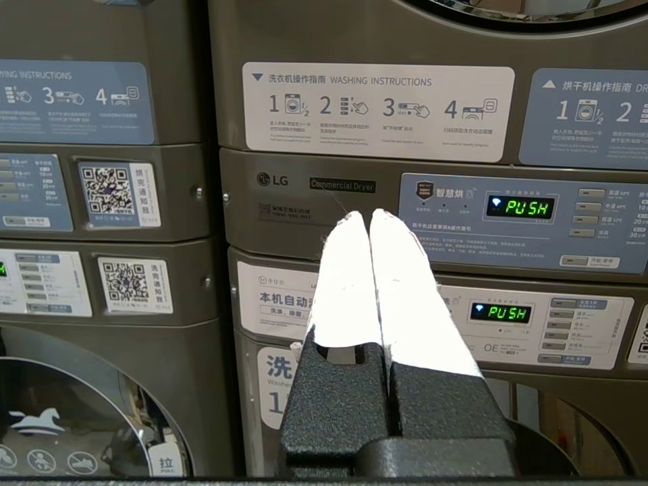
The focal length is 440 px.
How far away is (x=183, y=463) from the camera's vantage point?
2.498 feet

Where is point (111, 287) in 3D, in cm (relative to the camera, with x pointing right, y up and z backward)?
(-30.5, -6.4, -63.4)

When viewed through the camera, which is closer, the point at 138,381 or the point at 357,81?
the point at 357,81

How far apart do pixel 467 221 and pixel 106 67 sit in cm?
45.4

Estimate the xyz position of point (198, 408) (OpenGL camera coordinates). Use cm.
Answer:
(-20.5, -26.9, -71.8)

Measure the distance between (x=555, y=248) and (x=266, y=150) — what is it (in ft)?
1.144

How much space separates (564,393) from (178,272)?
0.547 m

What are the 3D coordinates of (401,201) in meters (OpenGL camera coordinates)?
(0.088, 0.047, -0.497)

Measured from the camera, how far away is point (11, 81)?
1.729 ft

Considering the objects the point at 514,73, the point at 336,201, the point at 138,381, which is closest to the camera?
the point at 514,73

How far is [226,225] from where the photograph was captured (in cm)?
59.0

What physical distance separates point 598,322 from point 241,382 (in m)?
0.497

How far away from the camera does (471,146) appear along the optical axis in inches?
18.26

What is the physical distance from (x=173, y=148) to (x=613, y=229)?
0.526 m

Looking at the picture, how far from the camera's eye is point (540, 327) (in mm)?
537

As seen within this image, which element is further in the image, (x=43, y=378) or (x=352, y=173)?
(x=43, y=378)

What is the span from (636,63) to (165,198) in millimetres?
544

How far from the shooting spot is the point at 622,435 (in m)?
0.595

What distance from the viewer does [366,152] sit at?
48.6cm

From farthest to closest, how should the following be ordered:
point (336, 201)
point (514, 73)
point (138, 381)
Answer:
point (138, 381) > point (336, 201) > point (514, 73)

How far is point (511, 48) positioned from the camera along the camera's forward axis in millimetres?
424

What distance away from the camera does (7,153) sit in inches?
22.09

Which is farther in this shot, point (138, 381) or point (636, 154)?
point (138, 381)
